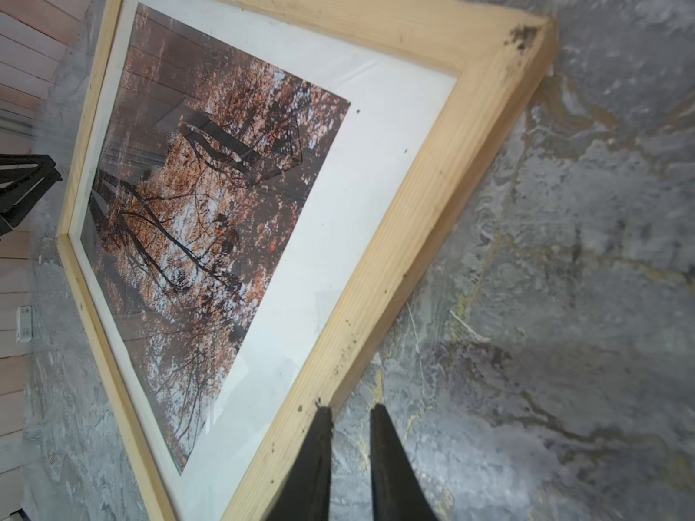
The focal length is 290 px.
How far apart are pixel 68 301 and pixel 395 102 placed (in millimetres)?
515

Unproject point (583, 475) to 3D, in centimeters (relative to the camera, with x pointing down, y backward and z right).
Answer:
(6.5, -9.4, 7.6)

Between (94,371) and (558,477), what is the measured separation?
444 millimetres

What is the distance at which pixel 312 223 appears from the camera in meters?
0.151

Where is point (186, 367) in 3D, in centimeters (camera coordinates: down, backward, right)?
(7.3, -21.4, -11.6)

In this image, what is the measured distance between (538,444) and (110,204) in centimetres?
39.3

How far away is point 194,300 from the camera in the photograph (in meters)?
0.211

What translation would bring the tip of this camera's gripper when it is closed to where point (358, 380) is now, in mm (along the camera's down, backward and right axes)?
(4, -44, 5)

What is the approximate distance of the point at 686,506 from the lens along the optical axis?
0.267 feet

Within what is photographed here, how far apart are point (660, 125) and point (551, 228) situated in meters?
0.039

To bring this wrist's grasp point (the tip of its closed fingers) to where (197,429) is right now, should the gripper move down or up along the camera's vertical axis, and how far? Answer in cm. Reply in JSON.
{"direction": "down", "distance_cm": 6.0}

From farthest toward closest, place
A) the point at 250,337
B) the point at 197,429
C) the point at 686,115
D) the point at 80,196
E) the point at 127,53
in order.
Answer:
the point at 80,196, the point at 127,53, the point at 197,429, the point at 250,337, the point at 686,115

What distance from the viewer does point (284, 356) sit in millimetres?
159

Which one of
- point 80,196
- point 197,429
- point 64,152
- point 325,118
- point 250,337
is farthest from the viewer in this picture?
point 64,152

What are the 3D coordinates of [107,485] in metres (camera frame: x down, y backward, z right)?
(0.221, -0.310, -0.252)

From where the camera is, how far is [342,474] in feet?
0.480

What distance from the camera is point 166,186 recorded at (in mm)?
239

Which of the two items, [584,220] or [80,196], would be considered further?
[80,196]

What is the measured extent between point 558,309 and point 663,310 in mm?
25

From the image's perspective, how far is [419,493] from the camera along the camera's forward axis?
0.061 m

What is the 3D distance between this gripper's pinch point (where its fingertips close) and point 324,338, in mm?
39

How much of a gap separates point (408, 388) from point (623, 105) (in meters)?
0.122

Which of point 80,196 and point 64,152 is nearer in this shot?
point 80,196

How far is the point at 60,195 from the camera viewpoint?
0.463m

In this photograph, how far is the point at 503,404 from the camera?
107mm

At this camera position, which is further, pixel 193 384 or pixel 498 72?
pixel 193 384

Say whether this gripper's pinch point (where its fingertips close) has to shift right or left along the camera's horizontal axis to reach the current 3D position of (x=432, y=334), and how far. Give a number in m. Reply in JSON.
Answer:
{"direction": "right", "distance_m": 0.036}
